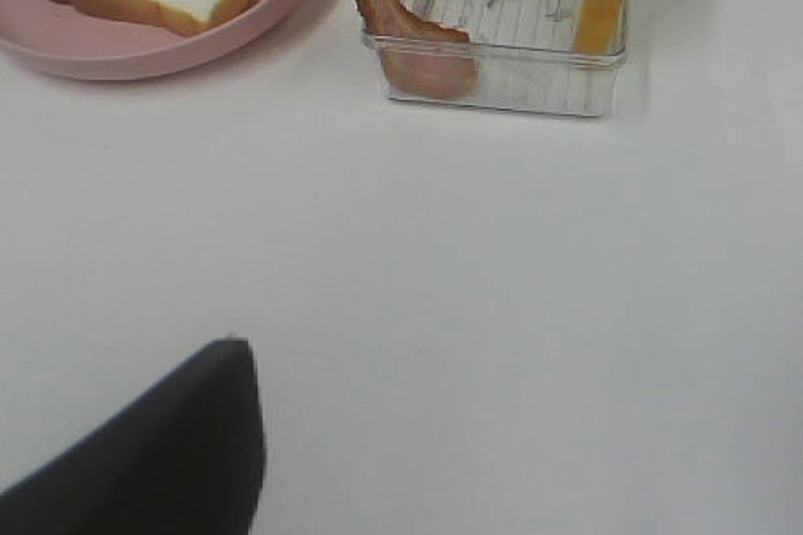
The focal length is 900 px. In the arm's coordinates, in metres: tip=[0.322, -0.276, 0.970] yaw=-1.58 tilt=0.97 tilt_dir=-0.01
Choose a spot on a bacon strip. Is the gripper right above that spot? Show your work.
Bacon strip: at (437, 77)
Going straight down, the gripper lands: below the picture
Error right in the picture ≈ -0.035 m
Error up in the picture ≈ 0.253 m
Picture right, in the arm's axes = (cos(yaw), sin(yaw)) = (cos(-1.58), sin(-1.58)) = (-0.009, -1.000)
Picture up, in the arm's axes = (-sin(yaw), cos(yaw)) = (1.000, -0.009)
Move = error right × picture right + error up × picture up = -0.035 × (-0.009, -1.000) + 0.253 × (1.000, -0.009) = (0.253, 0.033) m
Target = tip + move = (0.322, -0.276) + (0.253, 0.033) = (0.575, -0.243) m
Length of the move = √(0.253² + 0.033²) = 0.255 m
Lined up (within 0.02 m)? 0.255 ≥ 0.02, so no
